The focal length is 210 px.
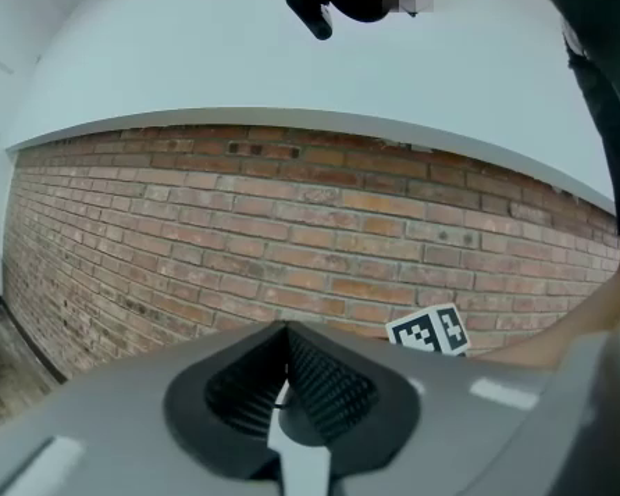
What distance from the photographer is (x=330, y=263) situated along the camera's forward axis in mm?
556

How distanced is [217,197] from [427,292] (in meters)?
0.65

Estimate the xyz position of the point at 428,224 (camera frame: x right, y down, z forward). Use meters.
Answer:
(0.326, -0.059, 0.540)

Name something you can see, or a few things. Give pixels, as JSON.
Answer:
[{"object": "thin pale strip", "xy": [299, 480]}]

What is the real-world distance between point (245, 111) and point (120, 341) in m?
0.92

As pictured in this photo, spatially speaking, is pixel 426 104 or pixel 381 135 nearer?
pixel 426 104

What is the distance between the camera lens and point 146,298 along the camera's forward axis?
0.58m

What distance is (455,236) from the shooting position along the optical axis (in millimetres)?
537

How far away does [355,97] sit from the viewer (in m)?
0.40

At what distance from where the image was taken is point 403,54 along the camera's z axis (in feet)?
1.26

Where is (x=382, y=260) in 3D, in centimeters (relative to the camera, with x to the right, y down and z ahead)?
(19.3, 3.5, 55.1)

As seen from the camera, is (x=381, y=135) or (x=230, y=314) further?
(x=230, y=314)

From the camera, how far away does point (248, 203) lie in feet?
1.85

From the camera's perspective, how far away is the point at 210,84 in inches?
16.19

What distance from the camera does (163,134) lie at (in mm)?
568

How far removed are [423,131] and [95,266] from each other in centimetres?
118.4

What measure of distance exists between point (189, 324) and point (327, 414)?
2.114 ft
